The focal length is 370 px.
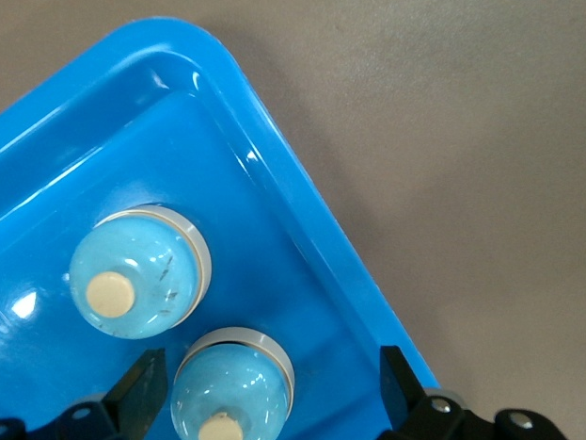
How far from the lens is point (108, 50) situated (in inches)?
5.81

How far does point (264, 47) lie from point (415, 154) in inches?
3.59

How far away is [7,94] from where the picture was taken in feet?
0.606

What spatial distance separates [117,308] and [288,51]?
14.1 cm

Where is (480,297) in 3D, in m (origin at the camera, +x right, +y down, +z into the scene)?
(0.101, 0.042, 0.194)

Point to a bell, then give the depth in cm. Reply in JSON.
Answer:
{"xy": [233, 394], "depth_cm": 16.6}

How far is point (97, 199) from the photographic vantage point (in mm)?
190

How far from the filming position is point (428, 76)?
17.7 centimetres

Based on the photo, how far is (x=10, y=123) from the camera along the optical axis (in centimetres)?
15.3

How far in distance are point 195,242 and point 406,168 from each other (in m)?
0.113

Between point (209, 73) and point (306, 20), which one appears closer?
point (209, 73)

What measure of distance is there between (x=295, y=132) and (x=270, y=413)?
5.38 inches

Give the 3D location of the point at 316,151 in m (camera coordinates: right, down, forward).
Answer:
(0.012, -0.035, 0.184)

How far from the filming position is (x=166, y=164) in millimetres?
185

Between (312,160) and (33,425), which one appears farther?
(33,425)

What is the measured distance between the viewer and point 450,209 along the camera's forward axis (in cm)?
18.7

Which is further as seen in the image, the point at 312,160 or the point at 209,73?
the point at 312,160

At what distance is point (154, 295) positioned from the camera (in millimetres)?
158
